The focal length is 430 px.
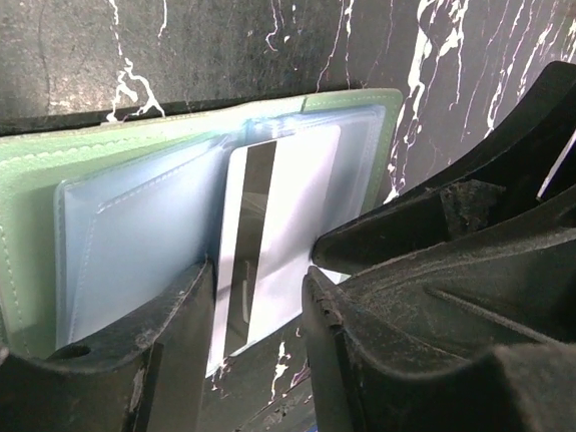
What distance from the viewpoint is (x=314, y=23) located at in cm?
14.4

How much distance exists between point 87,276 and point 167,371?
5.0 centimetres

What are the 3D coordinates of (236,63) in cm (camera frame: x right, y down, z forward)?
(-1.5, -4.5, 12.7)

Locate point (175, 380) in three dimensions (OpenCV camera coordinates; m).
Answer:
(-0.021, 0.031, 0.080)

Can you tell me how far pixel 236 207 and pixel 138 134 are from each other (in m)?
0.042

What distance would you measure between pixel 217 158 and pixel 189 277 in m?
0.036

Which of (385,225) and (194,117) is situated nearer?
(194,117)

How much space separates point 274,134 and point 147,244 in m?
0.054

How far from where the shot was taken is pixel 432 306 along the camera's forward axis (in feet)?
0.481

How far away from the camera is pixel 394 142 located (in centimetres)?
22.2

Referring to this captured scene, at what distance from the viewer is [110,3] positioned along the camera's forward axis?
93 mm

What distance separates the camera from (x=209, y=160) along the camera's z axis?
0.127m

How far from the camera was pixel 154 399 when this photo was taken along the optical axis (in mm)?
65

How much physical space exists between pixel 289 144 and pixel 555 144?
9.9 centimetres

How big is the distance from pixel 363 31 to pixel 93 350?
0.146 metres

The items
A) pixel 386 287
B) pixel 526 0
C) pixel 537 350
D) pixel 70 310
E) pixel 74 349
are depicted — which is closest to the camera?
pixel 537 350

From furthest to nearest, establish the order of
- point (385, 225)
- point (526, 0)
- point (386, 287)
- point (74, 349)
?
1. point (526, 0)
2. point (385, 225)
3. point (386, 287)
4. point (74, 349)

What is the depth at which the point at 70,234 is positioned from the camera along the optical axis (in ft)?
0.337

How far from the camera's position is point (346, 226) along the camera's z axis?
7.04 inches

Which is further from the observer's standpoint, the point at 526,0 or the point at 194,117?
the point at 526,0

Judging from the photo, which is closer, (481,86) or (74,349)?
(74,349)

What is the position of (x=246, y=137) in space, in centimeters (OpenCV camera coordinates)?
(-1.3, -2.4, 13.5)

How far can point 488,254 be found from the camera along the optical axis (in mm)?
133
